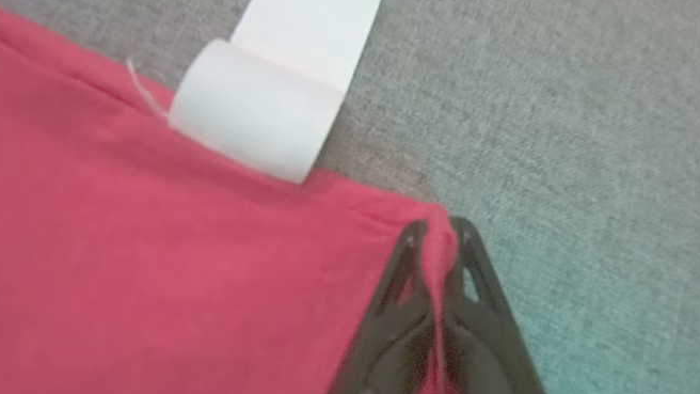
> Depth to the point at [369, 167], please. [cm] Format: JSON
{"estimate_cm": 11.0}
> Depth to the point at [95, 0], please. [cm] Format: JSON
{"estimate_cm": 11.1}
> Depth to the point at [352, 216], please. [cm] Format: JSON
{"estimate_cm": 10.4}
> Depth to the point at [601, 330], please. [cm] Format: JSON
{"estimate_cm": 11.0}
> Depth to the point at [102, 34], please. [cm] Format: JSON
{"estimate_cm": 11.0}
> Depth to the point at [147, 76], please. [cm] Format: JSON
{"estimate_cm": 10.9}
